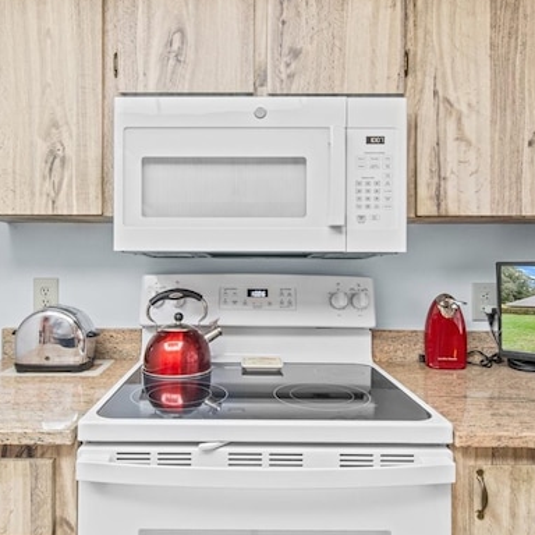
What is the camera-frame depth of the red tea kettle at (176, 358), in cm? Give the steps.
Opposite edges: (185, 288), (177, 412)
Actual size parallel to the image plane ≈ 32.5 cm
Size in pixels = sqrt((185 - 177)^2 + (412 - 288)^2) = 124 px
Focal length ≈ 510 px
Depth = focal length * actual size / size in pixels = 510 * 32.5 / 124 = 133.7 cm
